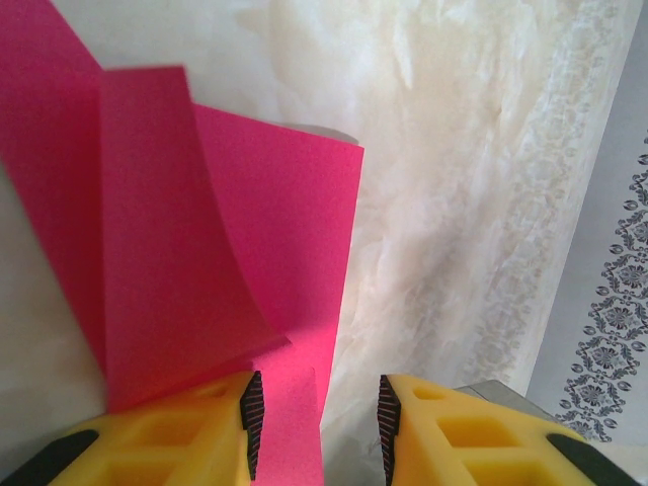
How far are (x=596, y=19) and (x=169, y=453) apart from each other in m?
0.37

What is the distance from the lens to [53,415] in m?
0.06

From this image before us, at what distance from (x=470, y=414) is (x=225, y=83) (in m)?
0.07

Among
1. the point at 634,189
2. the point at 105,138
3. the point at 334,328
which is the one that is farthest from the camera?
the point at 634,189

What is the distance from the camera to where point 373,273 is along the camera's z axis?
13.0 centimetres

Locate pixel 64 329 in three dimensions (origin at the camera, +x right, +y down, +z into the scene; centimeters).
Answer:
(-3.9, 1.3, 6.1)

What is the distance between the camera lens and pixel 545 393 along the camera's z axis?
59.0 centimetres

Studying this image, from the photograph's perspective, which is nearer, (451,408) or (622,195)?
(451,408)

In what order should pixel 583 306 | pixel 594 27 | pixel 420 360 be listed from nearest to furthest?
pixel 420 360, pixel 594 27, pixel 583 306

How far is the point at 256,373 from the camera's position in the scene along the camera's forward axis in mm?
90

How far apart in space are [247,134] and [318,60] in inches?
1.02

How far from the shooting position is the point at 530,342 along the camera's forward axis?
1.442 feet

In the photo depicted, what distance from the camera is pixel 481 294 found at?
237 millimetres

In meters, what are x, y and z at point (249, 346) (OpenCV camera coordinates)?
(-0.016, 0.023, 0.091)

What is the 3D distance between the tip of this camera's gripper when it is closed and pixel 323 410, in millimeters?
40

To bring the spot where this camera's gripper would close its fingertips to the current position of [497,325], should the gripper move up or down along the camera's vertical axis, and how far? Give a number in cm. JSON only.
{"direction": "down", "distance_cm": 2.4}

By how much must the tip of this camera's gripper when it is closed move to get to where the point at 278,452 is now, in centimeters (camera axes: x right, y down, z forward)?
(-1.2, 2.4, 1.8)

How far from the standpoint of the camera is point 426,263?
161 mm

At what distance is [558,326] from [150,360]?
639 mm

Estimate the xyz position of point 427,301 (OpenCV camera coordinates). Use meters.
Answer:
(0.048, 0.024, 0.173)

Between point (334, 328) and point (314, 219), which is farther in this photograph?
point (334, 328)

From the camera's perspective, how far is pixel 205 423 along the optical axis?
0.222 ft

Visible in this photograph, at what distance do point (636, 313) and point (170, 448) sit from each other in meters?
0.64

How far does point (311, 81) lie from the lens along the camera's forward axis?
87mm

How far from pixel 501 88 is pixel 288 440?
0.545ft

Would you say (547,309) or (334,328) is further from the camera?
(547,309)

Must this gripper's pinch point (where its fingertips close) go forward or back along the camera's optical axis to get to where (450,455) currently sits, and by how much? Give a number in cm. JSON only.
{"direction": "back", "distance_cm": 3.5}
